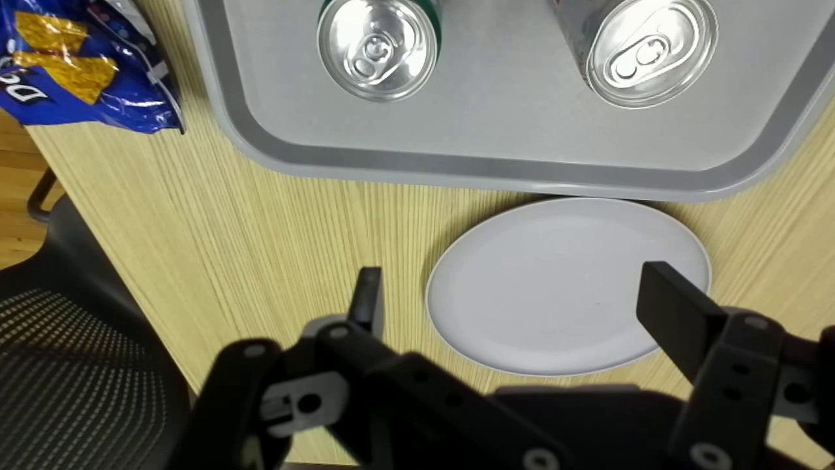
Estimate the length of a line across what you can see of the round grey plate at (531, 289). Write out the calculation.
Real size ≈ 26.2 cm
Opposite edges: (426, 298), (711, 274)
Apparent size = √((711 - 426)² + (298 - 274)²) = 286 px
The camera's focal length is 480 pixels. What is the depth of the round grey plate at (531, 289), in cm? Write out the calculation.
Distance from the camera = focal length · real size / apparent size = 480 · 26.2 / 286 = 44.0 cm
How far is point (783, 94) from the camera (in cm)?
32.3
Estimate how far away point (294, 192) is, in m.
0.411
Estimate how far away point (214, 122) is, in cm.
36.8
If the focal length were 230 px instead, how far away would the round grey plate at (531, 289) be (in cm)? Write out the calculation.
Distance from the camera = focal length · real size / apparent size = 230 · 26.2 / 286 = 21.1 cm
